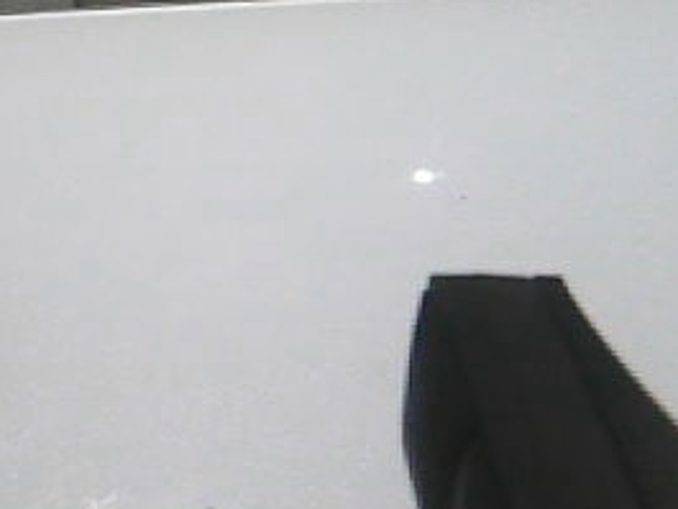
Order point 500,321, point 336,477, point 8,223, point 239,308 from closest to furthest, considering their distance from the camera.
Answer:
1. point 500,321
2. point 336,477
3. point 239,308
4. point 8,223

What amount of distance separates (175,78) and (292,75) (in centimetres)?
7.9

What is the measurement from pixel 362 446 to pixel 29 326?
0.186 meters

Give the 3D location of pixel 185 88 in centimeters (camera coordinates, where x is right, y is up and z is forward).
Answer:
(-10.0, 10.8, 81.8)

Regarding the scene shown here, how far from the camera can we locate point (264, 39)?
0.862 meters

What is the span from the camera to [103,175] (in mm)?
748

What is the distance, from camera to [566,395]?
0.313 feet

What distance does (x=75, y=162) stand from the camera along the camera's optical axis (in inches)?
29.81

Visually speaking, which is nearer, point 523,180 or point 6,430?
point 6,430

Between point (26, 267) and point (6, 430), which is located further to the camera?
point (26, 267)

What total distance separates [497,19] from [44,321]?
1.303ft

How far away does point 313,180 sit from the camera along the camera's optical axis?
74.2 cm

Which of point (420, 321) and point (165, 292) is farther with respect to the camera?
point (165, 292)

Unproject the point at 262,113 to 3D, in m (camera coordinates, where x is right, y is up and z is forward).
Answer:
(-0.048, 0.088, 0.794)

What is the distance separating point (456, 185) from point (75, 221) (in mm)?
221

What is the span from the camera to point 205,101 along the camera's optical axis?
2.649 feet

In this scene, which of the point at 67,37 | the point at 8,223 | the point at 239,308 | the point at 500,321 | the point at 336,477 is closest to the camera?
the point at 500,321

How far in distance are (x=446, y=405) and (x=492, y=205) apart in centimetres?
62.8

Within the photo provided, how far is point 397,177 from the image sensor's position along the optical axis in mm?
743

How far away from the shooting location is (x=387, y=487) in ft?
1.896

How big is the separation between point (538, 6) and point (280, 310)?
0.349m

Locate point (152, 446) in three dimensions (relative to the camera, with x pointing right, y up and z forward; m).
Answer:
(-0.087, -0.088, 0.594)

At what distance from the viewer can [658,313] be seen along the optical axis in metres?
0.660
